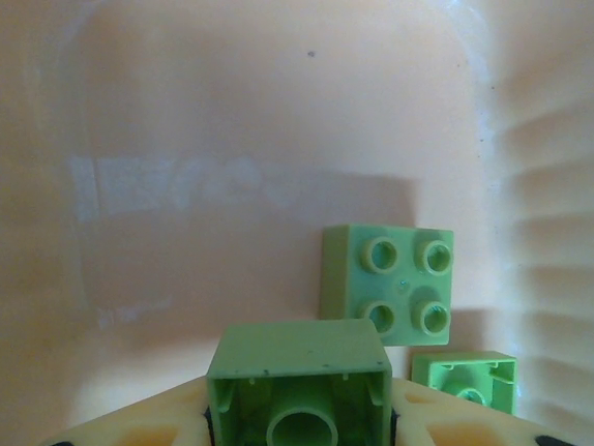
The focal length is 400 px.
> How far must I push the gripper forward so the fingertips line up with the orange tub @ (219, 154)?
4.4 centimeters ahead.
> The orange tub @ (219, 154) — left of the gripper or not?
Yes.
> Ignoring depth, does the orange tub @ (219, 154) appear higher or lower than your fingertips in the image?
In the image, the orange tub @ (219, 154) appears higher than the fingertips.
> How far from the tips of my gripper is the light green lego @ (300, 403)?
I estimate 2.2 centimeters.
